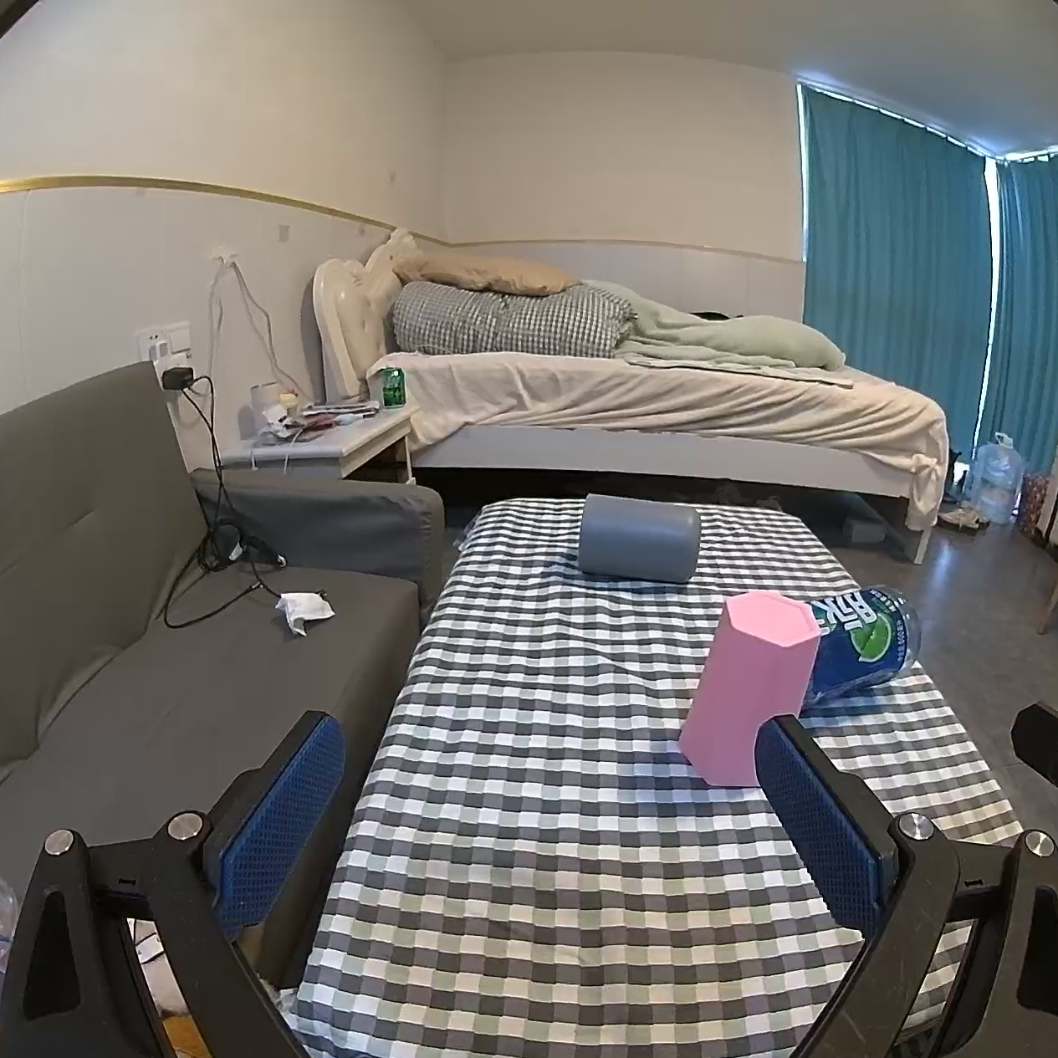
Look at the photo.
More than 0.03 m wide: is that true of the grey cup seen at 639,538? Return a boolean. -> true
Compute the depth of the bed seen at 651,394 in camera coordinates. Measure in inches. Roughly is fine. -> 58 in
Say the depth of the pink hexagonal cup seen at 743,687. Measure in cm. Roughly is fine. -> 24 cm
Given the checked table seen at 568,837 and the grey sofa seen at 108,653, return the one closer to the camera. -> the checked table
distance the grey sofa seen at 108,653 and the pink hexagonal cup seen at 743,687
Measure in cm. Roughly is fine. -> 91 cm
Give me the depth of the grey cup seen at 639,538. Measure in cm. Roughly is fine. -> 43 cm
